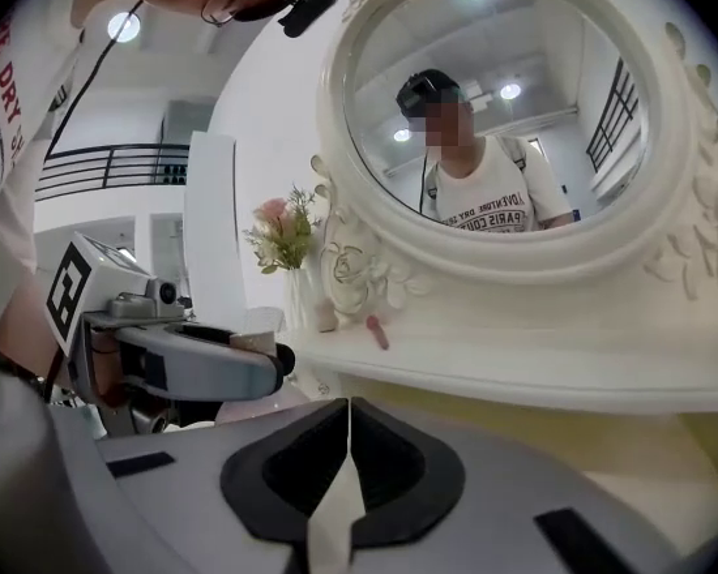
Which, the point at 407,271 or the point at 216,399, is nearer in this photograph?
the point at 216,399

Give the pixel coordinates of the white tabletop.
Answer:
[542,363]

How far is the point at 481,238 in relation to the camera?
0.603 feet

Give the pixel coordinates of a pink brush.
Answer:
[379, 334]

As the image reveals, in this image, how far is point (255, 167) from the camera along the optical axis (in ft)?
2.176

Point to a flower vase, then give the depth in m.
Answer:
[287,245], 0.386 m

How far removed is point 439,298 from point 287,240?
302mm

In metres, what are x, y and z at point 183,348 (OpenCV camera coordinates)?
(-0.090, 0.030, 0.076)

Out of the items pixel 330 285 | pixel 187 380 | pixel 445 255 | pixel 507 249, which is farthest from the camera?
pixel 330 285

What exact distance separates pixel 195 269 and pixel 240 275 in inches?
9.18

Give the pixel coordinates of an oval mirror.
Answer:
(503, 102)

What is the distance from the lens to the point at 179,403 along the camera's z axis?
100 mm

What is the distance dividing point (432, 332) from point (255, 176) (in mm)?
821

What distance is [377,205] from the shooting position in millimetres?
262

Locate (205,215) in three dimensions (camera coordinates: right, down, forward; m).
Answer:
(-0.768, -0.375, 0.817)

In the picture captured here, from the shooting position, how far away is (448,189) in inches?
8.91

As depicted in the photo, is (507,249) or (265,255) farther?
(265,255)

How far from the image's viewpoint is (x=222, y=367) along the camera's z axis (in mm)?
85

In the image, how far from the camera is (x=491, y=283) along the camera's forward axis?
18.7 cm

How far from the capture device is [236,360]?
0.090 metres

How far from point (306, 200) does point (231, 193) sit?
2.903 feet
